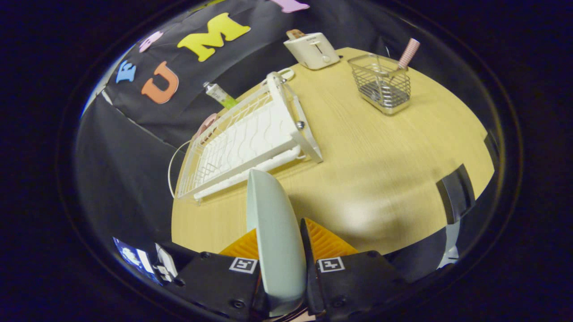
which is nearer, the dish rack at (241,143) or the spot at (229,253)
The spot at (229,253)

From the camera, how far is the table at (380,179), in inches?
6.1 inches

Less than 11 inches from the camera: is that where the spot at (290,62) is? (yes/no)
No

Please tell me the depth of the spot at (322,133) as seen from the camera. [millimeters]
245 millimeters

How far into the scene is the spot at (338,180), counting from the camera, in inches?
7.3 inches

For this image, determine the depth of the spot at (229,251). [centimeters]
7.4 centimeters

